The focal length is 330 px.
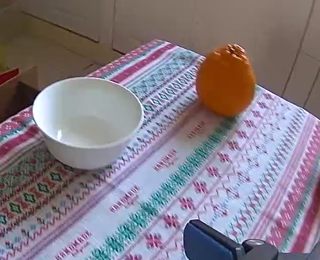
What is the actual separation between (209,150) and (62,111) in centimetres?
17.5

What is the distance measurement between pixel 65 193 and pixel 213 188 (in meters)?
0.15

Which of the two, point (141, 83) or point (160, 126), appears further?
point (141, 83)

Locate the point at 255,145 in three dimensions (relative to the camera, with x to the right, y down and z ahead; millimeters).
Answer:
(124, 18, 420)

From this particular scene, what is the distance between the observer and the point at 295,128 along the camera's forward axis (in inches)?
18.04

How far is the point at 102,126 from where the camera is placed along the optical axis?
37.5 centimetres

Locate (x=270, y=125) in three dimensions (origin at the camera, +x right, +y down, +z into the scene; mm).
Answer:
(157, -7, 458)

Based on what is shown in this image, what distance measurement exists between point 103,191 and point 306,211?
0.762 ft

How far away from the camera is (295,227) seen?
334mm

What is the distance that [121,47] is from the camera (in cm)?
141.9

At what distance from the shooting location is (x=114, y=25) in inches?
54.07

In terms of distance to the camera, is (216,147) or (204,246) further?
(216,147)

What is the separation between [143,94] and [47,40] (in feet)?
4.53

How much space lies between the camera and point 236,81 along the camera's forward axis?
0.41 m

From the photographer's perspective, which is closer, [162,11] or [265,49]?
[265,49]

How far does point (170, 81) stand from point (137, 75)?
0.158ft

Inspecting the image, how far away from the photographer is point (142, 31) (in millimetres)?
1314

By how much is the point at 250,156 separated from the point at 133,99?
16.0 centimetres

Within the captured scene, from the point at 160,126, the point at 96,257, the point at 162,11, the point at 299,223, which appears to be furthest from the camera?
the point at 162,11

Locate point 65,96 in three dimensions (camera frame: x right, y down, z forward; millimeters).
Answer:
(-103, -37, 358)

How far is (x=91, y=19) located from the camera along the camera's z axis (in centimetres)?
143.4

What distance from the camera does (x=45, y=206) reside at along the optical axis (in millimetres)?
299

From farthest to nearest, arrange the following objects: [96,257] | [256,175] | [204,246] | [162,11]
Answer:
[162,11], [256,175], [96,257], [204,246]
